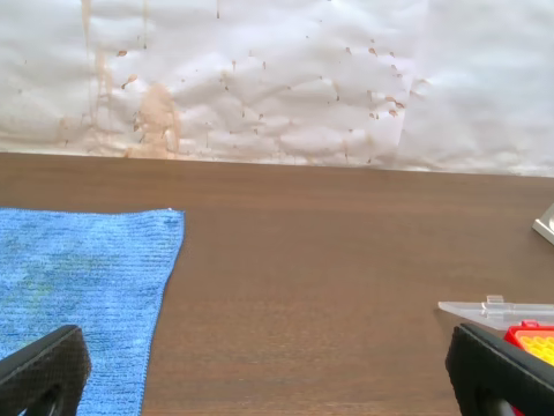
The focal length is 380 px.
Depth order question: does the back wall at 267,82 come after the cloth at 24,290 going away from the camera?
Yes.
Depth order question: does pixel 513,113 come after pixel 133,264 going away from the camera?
Yes.
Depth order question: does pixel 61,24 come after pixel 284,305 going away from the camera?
Yes.
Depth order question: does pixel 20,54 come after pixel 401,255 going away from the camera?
Yes.
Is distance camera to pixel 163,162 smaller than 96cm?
Yes.
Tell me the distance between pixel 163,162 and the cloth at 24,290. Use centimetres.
Approximately 31.1cm.
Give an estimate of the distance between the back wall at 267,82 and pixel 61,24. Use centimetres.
Approximately 29.8cm.
